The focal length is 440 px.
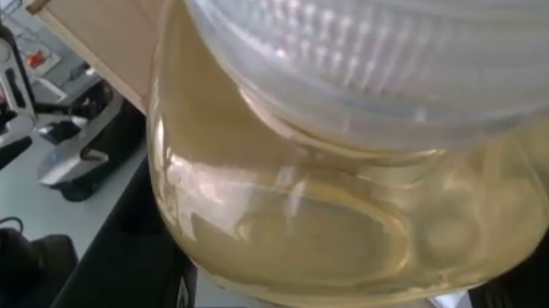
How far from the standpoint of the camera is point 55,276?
59.2 cm

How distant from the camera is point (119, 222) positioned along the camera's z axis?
0.286ft

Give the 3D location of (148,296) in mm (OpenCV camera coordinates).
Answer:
(-21, 24, 75)

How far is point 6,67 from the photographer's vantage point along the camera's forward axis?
1596mm

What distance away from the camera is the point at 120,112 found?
6.091 ft

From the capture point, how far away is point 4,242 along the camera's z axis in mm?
538

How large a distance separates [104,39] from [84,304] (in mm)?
806

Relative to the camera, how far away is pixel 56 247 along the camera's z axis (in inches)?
24.65

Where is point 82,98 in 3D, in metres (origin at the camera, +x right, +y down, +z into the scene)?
(-0.863, -0.254, 1.945)

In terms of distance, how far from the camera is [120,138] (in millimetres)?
1896

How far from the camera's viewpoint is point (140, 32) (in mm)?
827

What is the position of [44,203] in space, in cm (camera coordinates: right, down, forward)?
(-107.3, 22.8, 205.7)

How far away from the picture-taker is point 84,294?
0.07m
